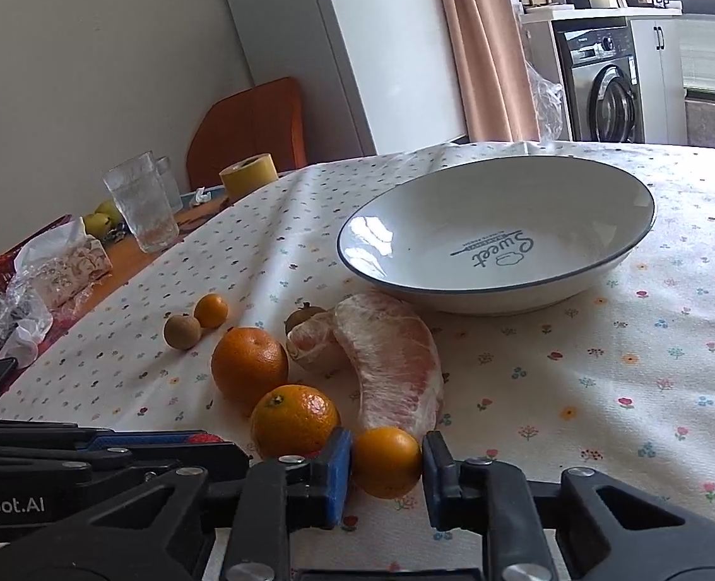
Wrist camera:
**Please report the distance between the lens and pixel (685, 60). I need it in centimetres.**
198.8 cm

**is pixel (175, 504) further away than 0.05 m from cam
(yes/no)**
yes

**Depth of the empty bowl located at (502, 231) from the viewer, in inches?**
12.9 in

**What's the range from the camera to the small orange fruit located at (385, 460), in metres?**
0.120 m

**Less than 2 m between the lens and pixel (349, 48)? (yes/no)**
yes

